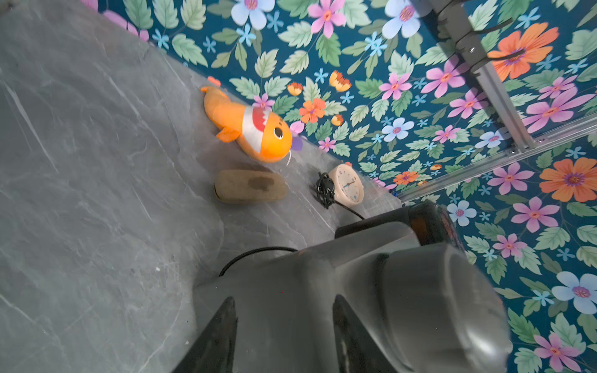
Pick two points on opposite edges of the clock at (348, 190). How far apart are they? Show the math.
Real size ≈ 12.5 cm
Edge pixels: (342, 164), (352, 206)
Apparent size = sqrt((352 - 342)^2 + (206 - 164)^2) = 43 px
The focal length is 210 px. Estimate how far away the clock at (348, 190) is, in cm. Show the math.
Distance from the camera = focal length * real size / apparent size = 210 * 12.5 / 43 = 61.0 cm
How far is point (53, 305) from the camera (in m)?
0.232
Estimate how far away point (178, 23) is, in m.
0.429
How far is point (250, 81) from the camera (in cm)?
52.7
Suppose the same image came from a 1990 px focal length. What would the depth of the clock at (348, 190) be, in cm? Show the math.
Distance from the camera = focal length * real size / apparent size = 1990 * 12.5 / 43 = 578.5 cm
